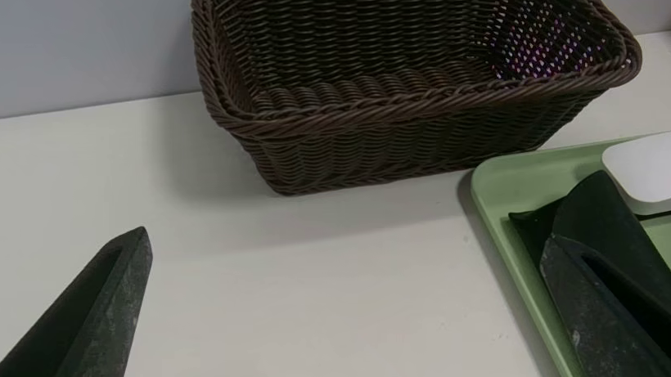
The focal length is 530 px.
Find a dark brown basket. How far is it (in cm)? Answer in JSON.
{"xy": [390, 74], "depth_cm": 49.8}
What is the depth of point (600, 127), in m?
0.457
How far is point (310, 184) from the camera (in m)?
0.408
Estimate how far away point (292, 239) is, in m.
0.395
